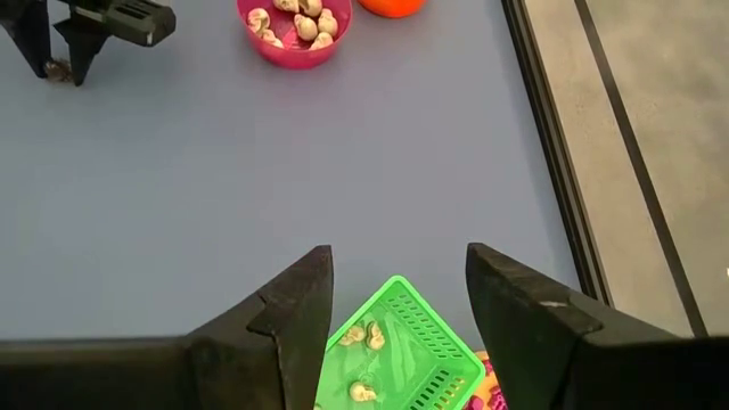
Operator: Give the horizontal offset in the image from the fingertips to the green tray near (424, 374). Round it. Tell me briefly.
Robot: Maybe 2 in right.
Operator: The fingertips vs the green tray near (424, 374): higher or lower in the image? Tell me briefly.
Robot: In the image, the fingertips appear higher than the green tray near (424, 374).
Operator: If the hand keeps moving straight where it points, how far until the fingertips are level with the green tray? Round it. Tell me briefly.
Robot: 7 in in the pointing direction.
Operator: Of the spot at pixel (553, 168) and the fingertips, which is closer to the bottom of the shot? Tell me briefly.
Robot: The fingertips are nearer the bottom of the shot than the spot at pixel (553, 168).
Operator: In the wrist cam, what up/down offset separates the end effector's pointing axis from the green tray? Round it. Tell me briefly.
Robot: Target offset 8 in down.
